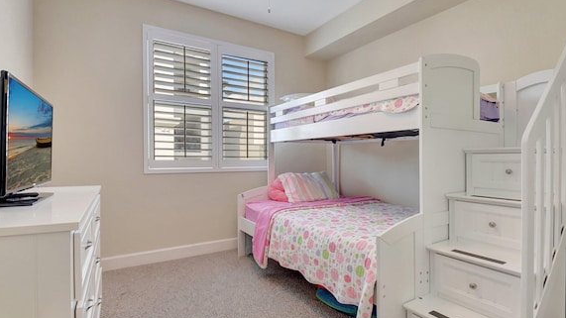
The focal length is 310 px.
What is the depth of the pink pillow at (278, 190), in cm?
323.8
